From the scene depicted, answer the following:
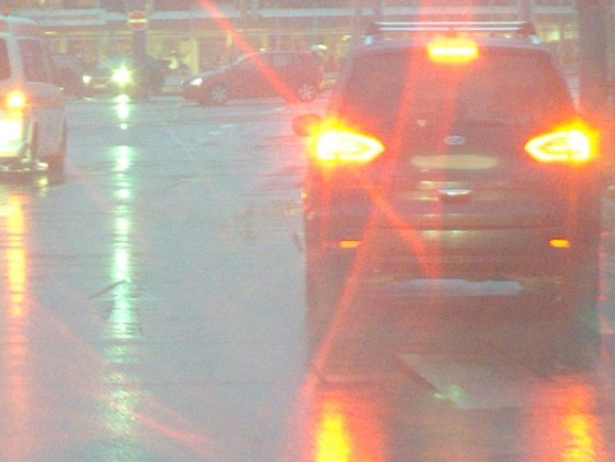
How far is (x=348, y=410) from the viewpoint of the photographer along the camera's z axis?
1903cm

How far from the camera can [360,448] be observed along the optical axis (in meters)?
19.0

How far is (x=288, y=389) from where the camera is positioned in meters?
19.1

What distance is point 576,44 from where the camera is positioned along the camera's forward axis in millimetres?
26928

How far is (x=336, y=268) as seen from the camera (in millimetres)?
19142

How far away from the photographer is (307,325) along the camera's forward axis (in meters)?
19.0

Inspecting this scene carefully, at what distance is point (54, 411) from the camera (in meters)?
51.5

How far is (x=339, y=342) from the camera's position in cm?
1897

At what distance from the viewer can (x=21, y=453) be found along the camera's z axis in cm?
5177
